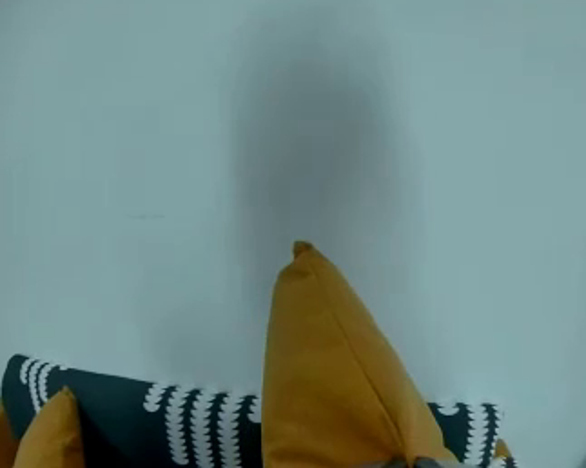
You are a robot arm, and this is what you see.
From the camera, how far is the spot at pixel (258, 173)? Tell me briefly.

About 48.5 centimeters from the camera.

Does the backrest near (169, 414) lie farther from the camera than the spot at pixel (472, 214)? Write 1 for yes and 0 for no.

1

How far off is the spot at pixel (311, 80) from whoever took this picture? Answer in a sentence.

It's roughly 44.5 centimeters from the lens.

The spot at pixel (461, 374) — depth? Answer in a sentence.

It's about 41.4 centimeters away.

How far does the spot at pixel (461, 86) lie from the point of view of this shot? Tell me briefly.

Roughly 37.6 centimeters from the viewpoint.

I'd like the distance from the camera to the spot at pixel (470, 151). Tell me briefly.

Around 37.9 centimeters.

